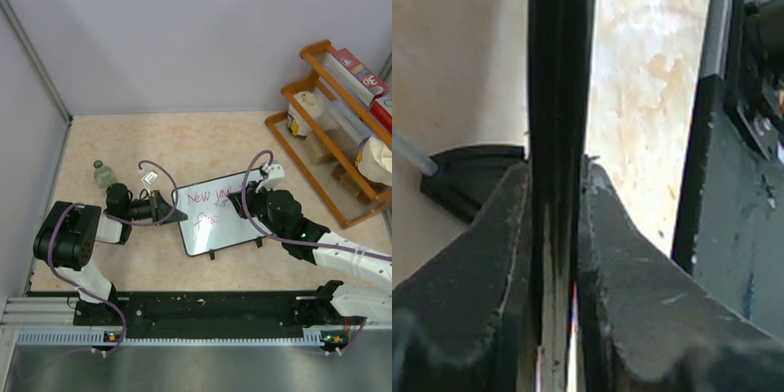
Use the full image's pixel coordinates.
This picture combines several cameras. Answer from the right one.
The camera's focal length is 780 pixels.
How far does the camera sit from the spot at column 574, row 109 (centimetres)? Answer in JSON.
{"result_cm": 7.6}

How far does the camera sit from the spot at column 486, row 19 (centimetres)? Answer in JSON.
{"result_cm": 30.2}

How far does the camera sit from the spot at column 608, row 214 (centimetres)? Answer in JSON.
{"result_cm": 11.6}

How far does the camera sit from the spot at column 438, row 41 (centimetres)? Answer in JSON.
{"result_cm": 27.3}

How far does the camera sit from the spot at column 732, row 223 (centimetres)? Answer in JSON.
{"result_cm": 46.7}

